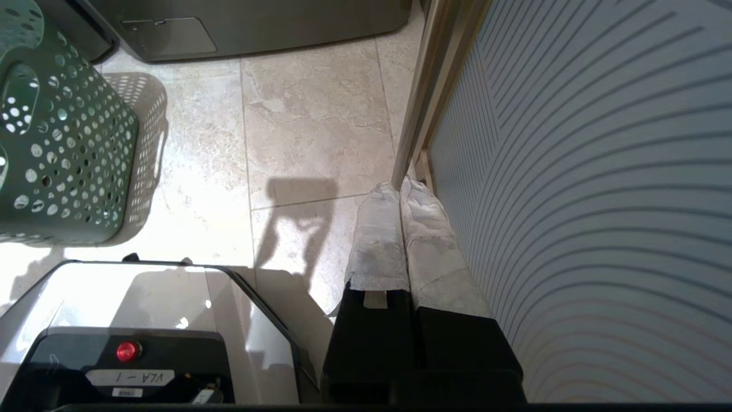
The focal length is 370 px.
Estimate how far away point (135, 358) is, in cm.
48.5
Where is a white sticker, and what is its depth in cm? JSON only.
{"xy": [123, 392], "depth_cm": 47.0}
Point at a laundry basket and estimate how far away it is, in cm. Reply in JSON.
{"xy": [67, 122], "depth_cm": 59.4}
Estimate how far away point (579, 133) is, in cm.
24.2
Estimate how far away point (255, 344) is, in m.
0.497
